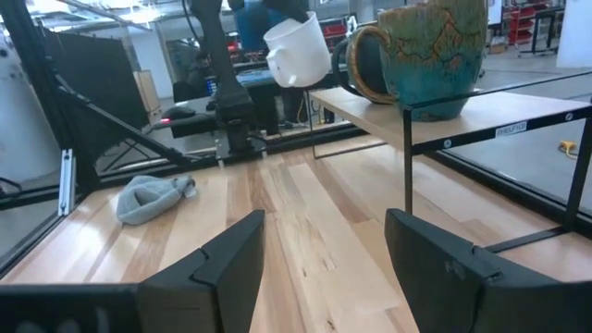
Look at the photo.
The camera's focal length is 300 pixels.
1. How far from the camera would you say the grey-blue cloth at (151,194) is?
21.2 in
2. Confirm or deny: the white mug at (299,56) is wider than 3 in.
yes
3. How far away from the viewer does the white mug at (299,56) sit?
19.1 in
